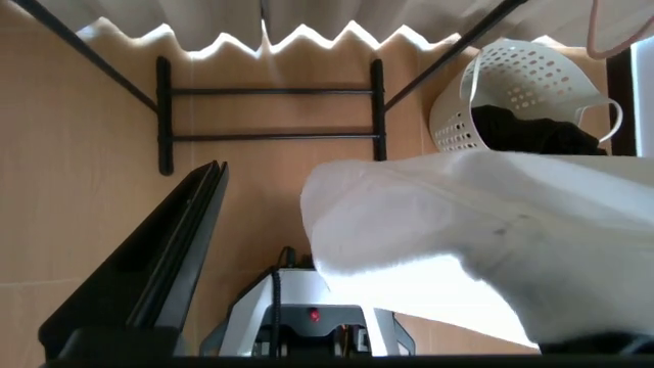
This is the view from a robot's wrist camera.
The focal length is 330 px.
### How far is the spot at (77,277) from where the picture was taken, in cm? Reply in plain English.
The estimated depth of the spot at (77,277) from the camera is 104.7 centimeters.

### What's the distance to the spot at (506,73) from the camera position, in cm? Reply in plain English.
From the viewpoint of this photo, the spot at (506,73) is 114.7 centimeters away.

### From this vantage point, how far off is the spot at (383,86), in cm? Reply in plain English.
The scene depth at the spot at (383,86) is 122.2 centimeters.

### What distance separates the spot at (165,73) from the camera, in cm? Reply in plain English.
The distance from the camera to the spot at (165,73) is 112.0 centimeters.

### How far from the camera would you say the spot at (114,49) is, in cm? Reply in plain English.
The z-distance from the camera to the spot at (114,49) is 113.0 centimeters.

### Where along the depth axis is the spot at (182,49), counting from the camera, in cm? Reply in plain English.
Looking through the camera, the spot at (182,49) is about 115.4 centimeters away.

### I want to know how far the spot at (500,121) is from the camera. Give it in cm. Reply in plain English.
Measured from the camera, the spot at (500,121) is 110.1 centimeters away.

